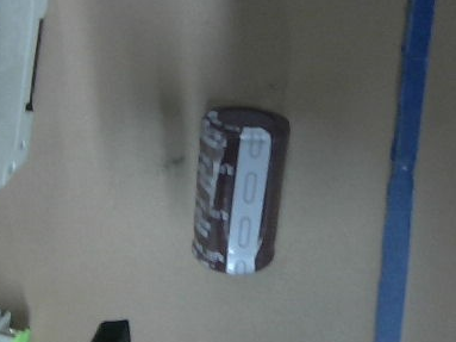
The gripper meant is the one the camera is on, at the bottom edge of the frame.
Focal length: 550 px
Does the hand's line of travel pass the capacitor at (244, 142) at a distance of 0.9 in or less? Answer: No
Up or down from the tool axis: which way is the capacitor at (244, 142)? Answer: Up
